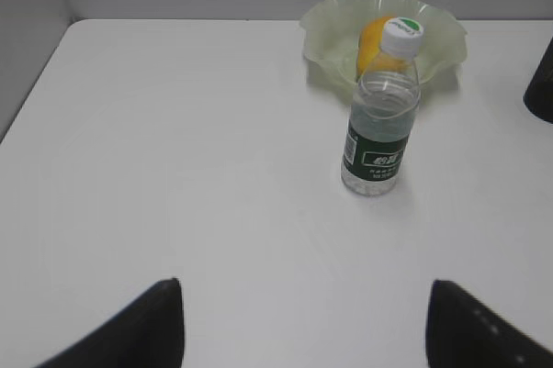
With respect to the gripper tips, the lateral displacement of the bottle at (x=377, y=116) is 6.5 centimeters right.
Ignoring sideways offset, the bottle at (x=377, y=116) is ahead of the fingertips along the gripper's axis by 28.0 centimeters.
